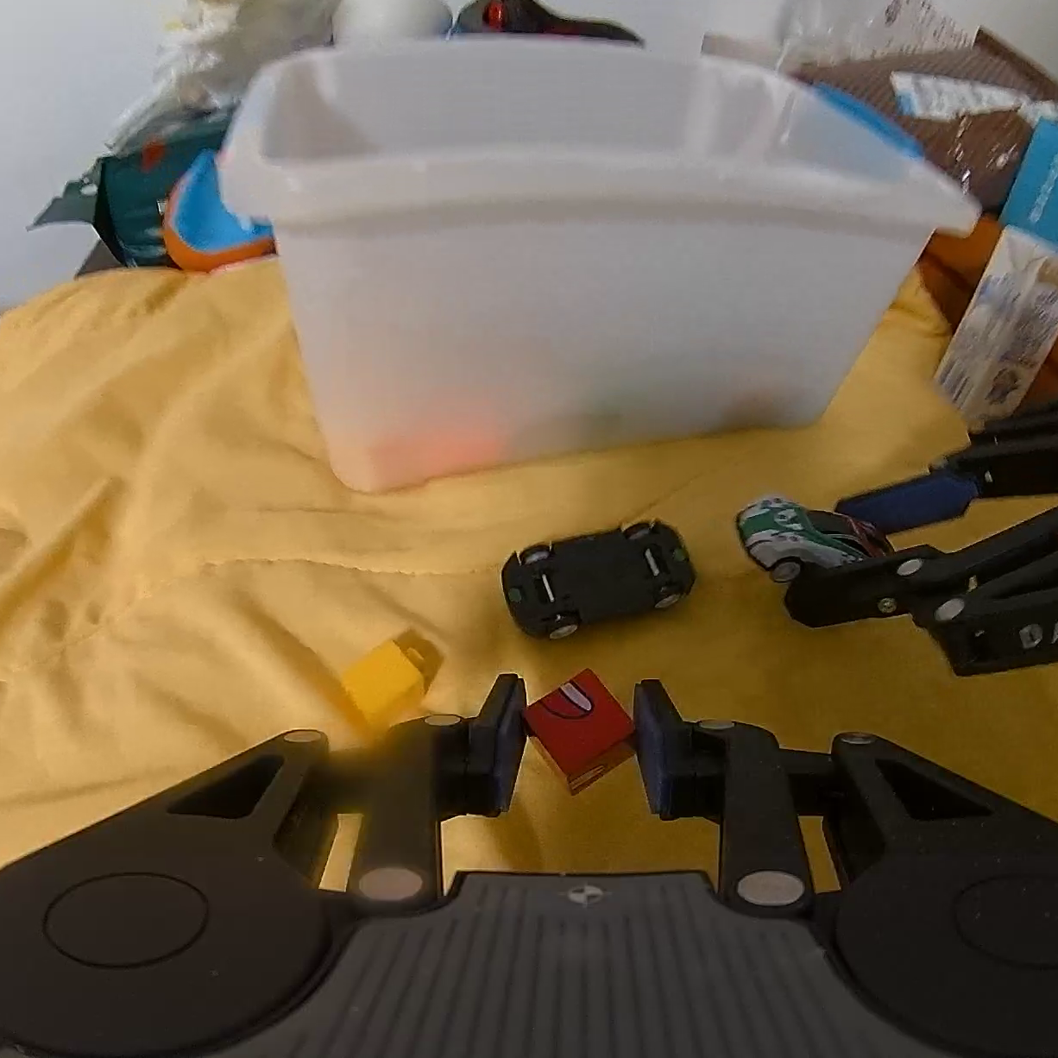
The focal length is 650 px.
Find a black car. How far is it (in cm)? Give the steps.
Location: (581, 581)
Edges: (507, 603), (686, 553)
Apparent span = √((686 - 507)² + (603 - 553)²) = 186 px
Actual span ≈ 6.1 cm
Depth = focal length · actual span / apparent span = 650 · 6.1 / 186 = 21.3 cm
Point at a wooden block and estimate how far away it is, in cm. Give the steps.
Location: (581, 728)
Edges: (545, 754), (619, 704)
Apparent span = √((619 - 545)² + (754 - 704)²) = 89 px
Actual span ≈ 2.0 cm
Depth = focal length · actual span / apparent span = 650 · 2.0 / 89 = 14.6 cm
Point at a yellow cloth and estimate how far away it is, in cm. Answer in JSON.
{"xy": [154, 581], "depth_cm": 18.8}
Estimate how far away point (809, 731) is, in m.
0.19
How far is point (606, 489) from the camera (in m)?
0.25
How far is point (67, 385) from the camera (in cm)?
22.5
